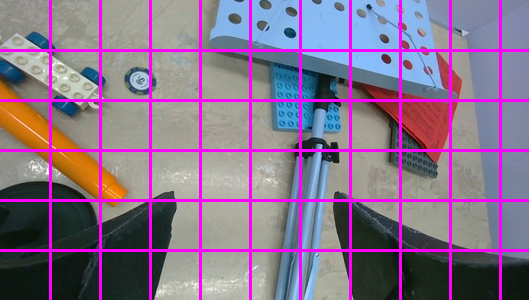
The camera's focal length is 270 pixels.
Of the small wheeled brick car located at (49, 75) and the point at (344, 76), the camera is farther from the point at (344, 76).
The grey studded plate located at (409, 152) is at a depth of 545 millimeters.
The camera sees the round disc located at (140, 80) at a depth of 366 millimeters.
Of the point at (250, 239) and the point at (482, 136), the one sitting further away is the point at (482, 136).
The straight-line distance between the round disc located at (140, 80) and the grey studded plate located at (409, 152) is 509 millimeters.
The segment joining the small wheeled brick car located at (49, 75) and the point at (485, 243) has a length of 898 millimeters.
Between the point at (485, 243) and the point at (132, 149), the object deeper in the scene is the point at (485, 243).
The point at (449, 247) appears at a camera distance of 75 millimeters.
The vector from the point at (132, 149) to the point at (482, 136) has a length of 829 millimeters.
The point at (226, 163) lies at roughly 402 millimeters from the camera.
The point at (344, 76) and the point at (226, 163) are 224 millimeters apart.
